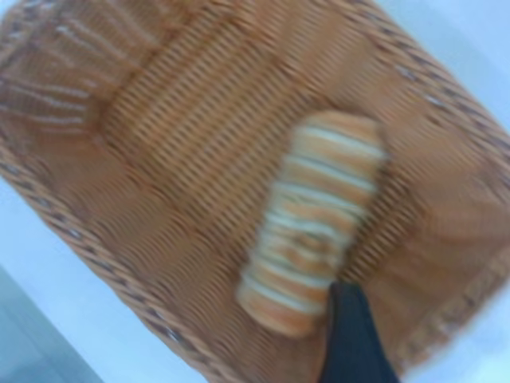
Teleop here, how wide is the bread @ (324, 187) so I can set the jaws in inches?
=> 2.3
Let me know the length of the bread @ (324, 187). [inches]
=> 5.6
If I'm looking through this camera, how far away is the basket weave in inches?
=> 13.7
